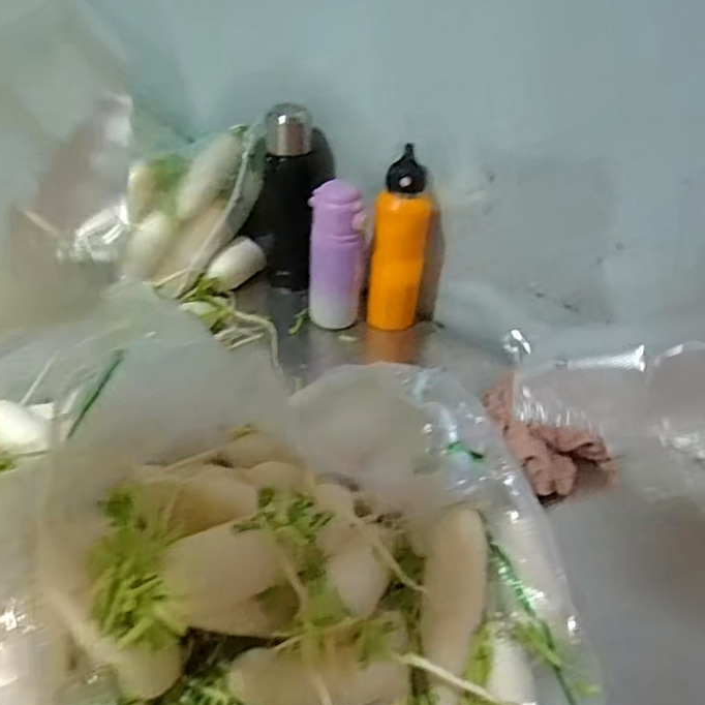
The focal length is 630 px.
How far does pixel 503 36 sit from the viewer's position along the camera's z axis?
2.409 ft

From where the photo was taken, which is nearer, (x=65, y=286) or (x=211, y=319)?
(x=65, y=286)

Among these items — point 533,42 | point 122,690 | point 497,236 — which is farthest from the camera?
point 497,236

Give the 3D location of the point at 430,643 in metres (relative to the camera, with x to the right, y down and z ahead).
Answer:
(0.067, 0.250, 0.544)

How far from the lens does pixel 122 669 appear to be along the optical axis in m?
0.53

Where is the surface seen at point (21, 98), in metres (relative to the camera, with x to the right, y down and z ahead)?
(-0.141, -0.108, 0.269)

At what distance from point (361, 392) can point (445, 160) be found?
360 millimetres

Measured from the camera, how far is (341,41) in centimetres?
83.6

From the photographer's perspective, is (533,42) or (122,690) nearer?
(122,690)

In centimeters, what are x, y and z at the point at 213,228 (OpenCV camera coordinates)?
(-21.1, -18.8, 95.7)

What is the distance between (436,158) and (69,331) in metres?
0.52

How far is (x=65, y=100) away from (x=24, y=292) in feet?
1.58

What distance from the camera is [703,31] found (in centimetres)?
54.6

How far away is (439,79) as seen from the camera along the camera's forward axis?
0.80 metres

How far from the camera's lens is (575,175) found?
0.74 metres

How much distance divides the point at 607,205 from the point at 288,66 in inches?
18.71

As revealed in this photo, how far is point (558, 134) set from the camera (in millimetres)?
735

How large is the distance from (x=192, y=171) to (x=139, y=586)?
0.63m

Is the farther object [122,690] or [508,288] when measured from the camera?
[508,288]

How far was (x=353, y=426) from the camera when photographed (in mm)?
640

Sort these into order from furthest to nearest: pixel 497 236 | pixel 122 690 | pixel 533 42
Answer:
1. pixel 497 236
2. pixel 533 42
3. pixel 122 690

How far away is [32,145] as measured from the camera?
277 millimetres

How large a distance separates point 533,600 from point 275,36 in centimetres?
77.2
